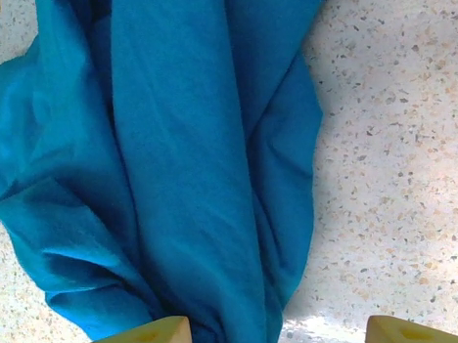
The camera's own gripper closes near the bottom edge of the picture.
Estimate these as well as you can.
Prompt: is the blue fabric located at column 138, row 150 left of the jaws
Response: Yes

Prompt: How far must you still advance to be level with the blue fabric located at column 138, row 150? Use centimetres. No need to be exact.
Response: 9

